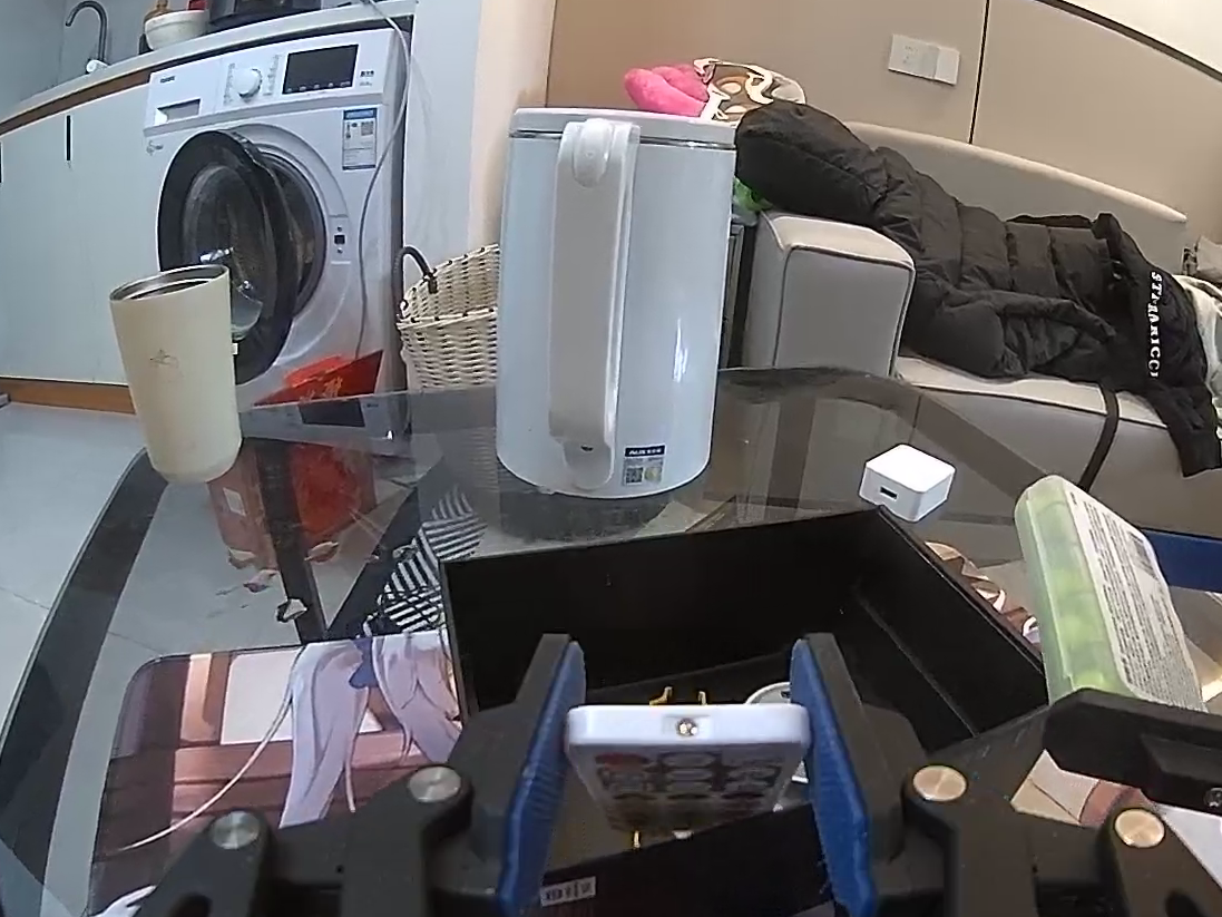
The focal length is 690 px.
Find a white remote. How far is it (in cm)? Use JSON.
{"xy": [666, 769], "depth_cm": 10.8}
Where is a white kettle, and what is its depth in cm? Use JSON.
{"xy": [616, 206], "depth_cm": 27.9}
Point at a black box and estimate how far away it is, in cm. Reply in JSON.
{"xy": [709, 613], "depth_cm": 26.0}
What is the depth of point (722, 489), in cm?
42.8
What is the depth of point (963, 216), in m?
1.208
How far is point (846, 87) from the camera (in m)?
1.392
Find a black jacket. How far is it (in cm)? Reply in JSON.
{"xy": [1062, 296], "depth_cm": 107.6}
